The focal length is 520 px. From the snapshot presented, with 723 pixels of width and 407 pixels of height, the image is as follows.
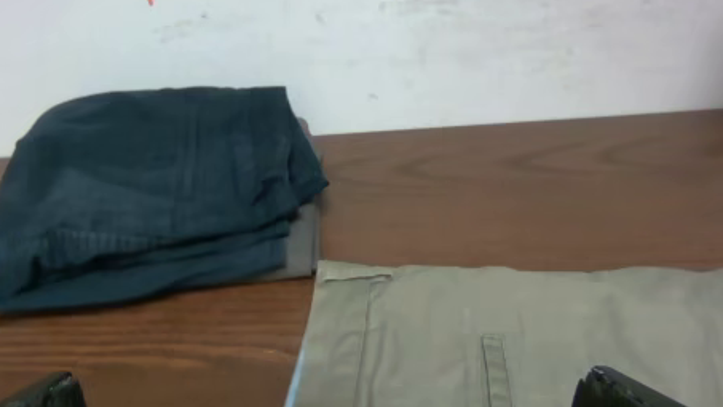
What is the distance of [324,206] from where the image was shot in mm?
475

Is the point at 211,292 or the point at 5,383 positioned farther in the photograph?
the point at 211,292

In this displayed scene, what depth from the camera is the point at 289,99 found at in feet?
1.903

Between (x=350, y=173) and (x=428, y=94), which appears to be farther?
(x=428, y=94)

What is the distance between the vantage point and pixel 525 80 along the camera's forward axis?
0.584m

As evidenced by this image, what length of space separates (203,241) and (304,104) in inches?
9.76

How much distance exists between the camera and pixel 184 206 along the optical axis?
0.392 metres

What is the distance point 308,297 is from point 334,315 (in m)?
0.028

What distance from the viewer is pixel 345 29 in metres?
0.544

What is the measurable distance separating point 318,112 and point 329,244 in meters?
0.215

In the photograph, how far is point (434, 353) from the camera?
320 millimetres

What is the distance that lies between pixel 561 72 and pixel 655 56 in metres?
0.100

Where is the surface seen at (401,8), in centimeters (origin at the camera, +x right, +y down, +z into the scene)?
(4.0, -19.9, 53.7)

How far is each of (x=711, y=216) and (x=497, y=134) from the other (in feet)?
0.724

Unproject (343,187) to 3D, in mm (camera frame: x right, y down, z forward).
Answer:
(-18, -15, 506)

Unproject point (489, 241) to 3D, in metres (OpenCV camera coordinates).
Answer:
(0.101, 0.031, 0.419)

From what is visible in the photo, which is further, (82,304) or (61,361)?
(82,304)

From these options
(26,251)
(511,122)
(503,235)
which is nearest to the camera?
(26,251)

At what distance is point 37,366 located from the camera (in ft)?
1.049

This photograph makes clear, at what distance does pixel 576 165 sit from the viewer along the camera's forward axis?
1.711ft

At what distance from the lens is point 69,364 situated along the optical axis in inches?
12.62

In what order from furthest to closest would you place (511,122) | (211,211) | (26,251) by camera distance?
(511,122), (211,211), (26,251)

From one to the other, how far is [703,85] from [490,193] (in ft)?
1.019
